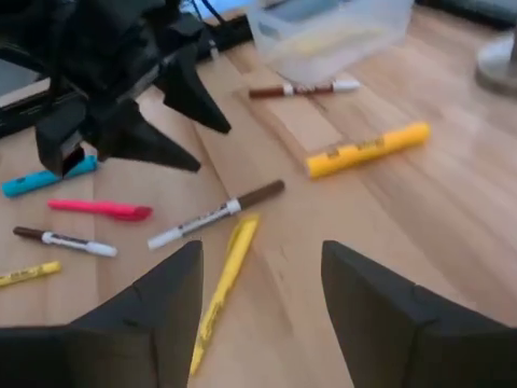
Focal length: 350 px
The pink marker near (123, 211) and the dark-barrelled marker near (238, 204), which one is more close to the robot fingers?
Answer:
Closest is the dark-barrelled marker.
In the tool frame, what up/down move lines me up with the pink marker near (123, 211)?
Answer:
The up/down move of the end effector in its own frame that lines it up with the pink marker near (123, 211) is 8.1 cm down.
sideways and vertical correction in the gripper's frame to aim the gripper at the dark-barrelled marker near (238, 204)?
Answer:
It's 0.4 cm to the left and 6.4 cm down.
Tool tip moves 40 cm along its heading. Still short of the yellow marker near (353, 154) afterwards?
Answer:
No.
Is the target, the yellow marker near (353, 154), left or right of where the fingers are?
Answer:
That's right.
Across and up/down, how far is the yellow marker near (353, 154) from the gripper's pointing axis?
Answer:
The in-plane displacement from the gripper axis to the yellow marker near (353, 154) amounts to 10.2 cm to the right and 2.2 cm down.
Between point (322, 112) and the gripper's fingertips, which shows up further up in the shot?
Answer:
Point (322, 112) is further up in the shot.
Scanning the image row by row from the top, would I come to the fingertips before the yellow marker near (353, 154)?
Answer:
No.
